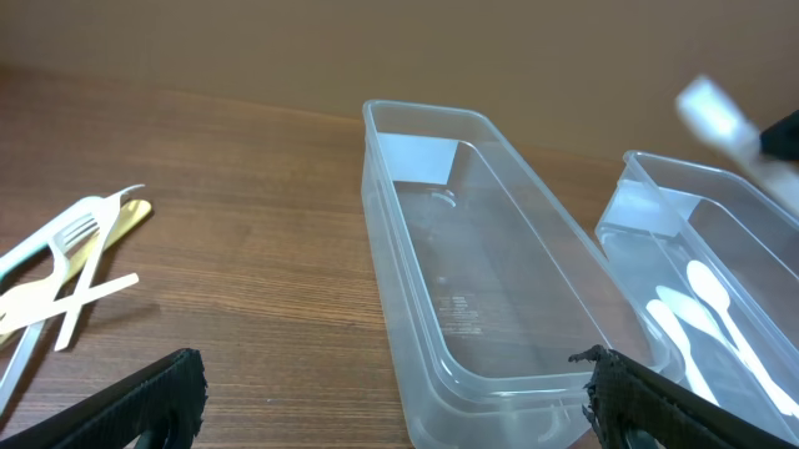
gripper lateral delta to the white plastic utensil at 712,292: right by 12.1 inches
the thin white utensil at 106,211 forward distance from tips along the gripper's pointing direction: 9.0 inches
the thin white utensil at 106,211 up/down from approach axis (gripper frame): down by 2.4 inches
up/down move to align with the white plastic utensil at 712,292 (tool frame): down by 6.3 inches
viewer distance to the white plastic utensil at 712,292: 15.5 inches
